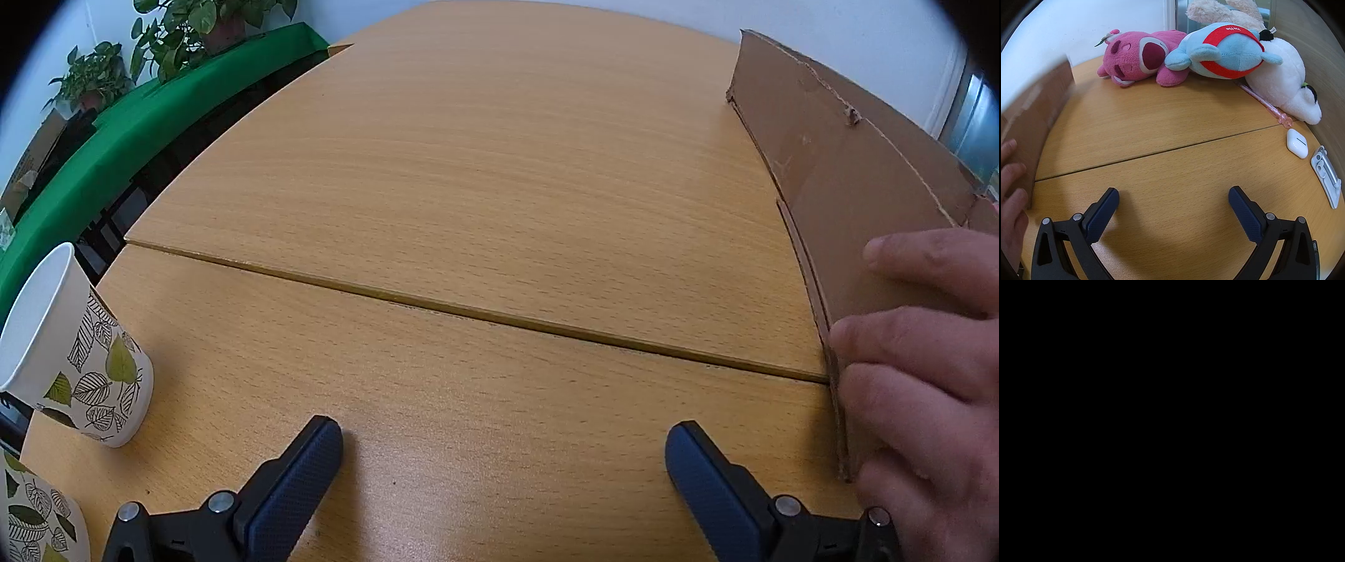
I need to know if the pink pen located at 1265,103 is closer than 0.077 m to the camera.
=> No
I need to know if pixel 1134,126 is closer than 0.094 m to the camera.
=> No
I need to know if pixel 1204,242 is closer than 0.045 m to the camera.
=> No
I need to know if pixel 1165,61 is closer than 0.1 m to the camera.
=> No
